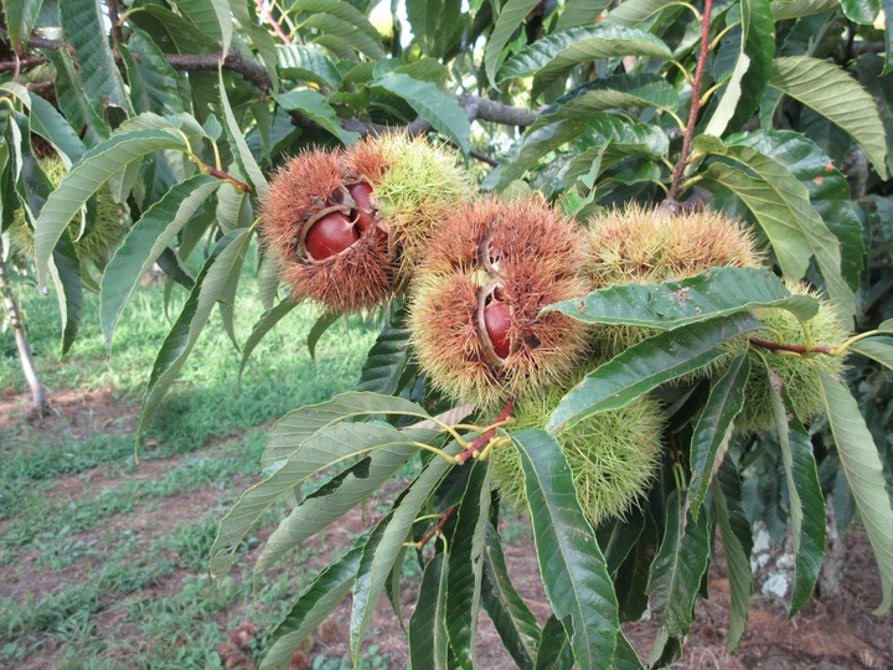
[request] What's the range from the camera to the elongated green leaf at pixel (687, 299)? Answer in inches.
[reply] 16.2 inches.
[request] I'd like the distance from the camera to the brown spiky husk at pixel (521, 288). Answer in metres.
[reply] 0.454 metres.
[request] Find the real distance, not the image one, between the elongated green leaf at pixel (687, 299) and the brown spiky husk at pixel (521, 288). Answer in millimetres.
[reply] 82 millimetres.
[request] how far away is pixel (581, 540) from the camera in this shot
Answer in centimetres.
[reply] 40.3 centimetres.
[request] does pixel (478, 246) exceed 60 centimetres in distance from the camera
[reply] No.
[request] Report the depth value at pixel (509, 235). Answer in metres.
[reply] 0.464 metres.
